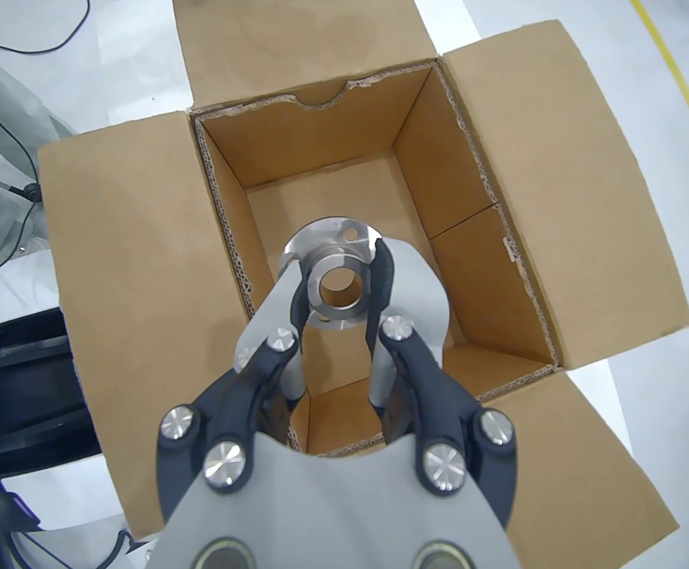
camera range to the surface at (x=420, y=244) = 395 mm
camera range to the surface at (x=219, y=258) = 220 mm
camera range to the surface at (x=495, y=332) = 317 mm
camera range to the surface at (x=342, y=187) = 392 mm
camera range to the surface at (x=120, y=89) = 386 mm
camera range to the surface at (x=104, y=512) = 561 mm
